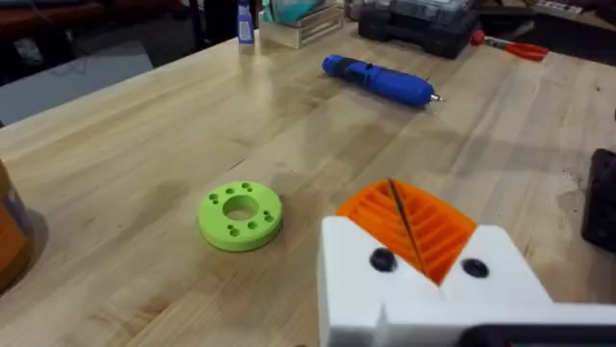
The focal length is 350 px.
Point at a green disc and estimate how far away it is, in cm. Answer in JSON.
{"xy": [241, 208], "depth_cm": 39.6}
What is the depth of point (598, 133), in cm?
55.1
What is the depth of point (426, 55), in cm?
76.1
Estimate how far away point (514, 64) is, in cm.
74.3
